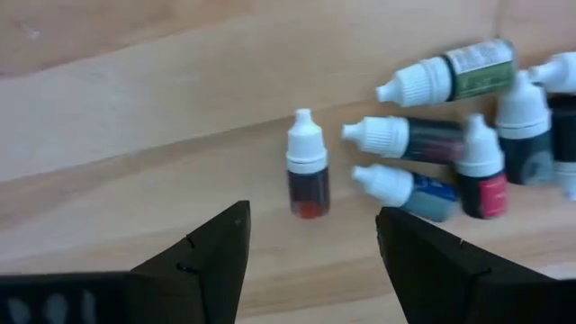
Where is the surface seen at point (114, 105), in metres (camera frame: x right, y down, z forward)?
(-0.077, -0.026, 0.127)

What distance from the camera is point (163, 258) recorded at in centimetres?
6.3

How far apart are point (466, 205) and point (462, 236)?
3.3 cm

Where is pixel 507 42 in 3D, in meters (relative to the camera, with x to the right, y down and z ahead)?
(0.077, -0.043, 0.103)

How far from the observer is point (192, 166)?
140 millimetres

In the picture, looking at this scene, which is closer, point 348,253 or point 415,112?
point 415,112

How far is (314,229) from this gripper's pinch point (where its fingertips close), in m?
0.049

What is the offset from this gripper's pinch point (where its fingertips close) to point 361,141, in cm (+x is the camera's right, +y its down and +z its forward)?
(1.9, -2.9, 1.1)

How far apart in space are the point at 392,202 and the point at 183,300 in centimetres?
10.3

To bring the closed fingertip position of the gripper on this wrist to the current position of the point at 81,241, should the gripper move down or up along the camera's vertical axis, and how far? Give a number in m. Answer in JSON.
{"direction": "down", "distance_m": 0.024}

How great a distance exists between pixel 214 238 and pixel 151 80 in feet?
0.272

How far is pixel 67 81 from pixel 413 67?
142 millimetres

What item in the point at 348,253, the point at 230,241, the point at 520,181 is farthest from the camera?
the point at 348,253

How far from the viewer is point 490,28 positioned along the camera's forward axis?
112mm

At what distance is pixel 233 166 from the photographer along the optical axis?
0.459ft

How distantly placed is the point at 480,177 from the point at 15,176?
0.218 metres

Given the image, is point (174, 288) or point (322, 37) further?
point (322, 37)

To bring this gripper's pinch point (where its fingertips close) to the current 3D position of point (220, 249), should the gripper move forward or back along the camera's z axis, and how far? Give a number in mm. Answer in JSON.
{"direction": "back", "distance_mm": 39}

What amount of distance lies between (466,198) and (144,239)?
16.5 cm

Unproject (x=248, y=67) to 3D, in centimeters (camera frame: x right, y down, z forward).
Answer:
(-1.7, -4.0, 11.9)

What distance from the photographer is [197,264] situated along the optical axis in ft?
0.200

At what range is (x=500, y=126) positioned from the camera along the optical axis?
119 millimetres

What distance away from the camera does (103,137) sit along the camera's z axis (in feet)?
0.439

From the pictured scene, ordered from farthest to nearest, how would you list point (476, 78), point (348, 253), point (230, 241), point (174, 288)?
point (348, 253), point (476, 78), point (230, 241), point (174, 288)

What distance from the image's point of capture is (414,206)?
0.129m

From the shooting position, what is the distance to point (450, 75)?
105 millimetres

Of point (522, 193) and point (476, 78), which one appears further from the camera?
point (522, 193)
